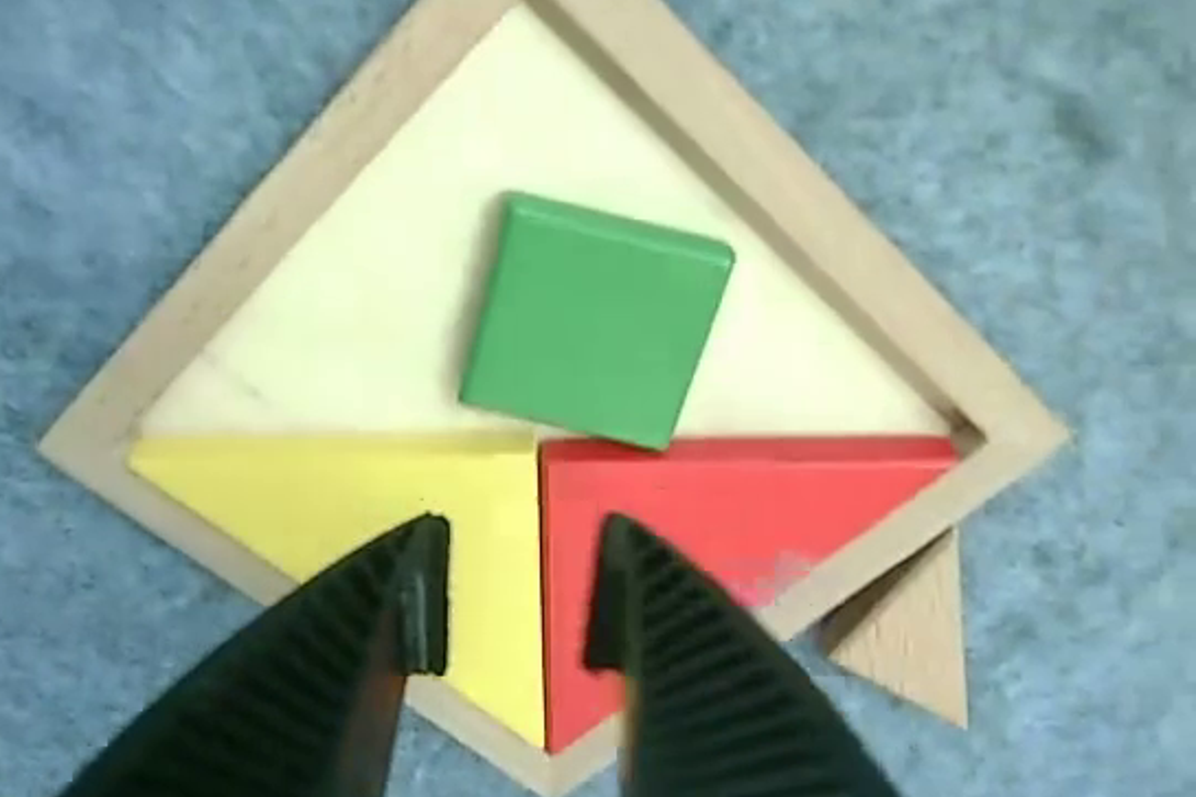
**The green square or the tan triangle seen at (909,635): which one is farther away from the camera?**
the tan triangle

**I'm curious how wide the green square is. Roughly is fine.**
35 mm

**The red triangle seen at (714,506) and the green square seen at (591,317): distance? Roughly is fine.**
41 mm

